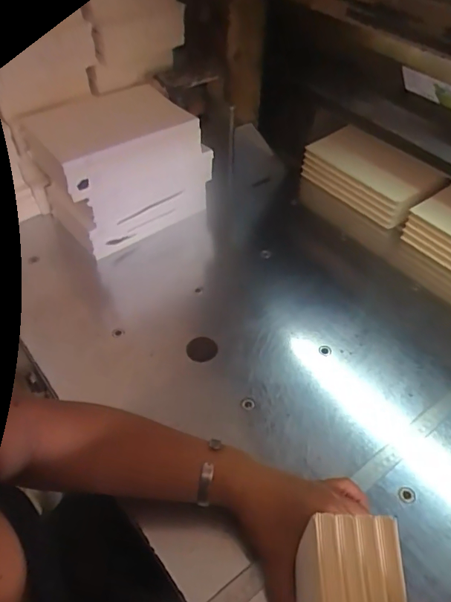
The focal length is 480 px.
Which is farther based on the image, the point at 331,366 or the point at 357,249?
the point at 331,366

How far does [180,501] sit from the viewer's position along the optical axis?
468 millimetres

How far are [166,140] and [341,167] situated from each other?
13.44 inches

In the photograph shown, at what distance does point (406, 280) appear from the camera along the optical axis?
2.655 feet

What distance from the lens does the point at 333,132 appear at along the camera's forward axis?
0.819m

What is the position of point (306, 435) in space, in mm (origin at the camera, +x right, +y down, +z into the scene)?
(93, 155, 548)

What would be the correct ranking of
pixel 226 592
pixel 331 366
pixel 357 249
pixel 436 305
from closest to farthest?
pixel 226 592, pixel 436 305, pixel 357 249, pixel 331 366

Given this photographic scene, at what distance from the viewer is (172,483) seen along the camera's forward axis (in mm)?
456

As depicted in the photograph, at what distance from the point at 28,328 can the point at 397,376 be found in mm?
484

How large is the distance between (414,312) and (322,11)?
1.527 feet

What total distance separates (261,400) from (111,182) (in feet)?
1.159

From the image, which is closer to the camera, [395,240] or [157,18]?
[157,18]

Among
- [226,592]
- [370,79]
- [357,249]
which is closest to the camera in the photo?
[226,592]

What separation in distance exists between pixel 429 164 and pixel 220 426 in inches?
19.82

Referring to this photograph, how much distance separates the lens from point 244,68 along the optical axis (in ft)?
2.398

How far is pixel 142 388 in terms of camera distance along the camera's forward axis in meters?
0.596

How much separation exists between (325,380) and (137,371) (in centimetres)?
54.0

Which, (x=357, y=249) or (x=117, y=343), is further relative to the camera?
(x=357, y=249)

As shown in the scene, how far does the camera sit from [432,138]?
0.689 meters

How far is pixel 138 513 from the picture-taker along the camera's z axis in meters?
0.485

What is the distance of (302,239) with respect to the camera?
3.080 feet

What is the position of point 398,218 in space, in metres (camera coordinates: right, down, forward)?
(0.283, -0.134, 0.782)

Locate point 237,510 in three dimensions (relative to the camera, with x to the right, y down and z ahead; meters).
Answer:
(0.012, 0.203, 0.462)
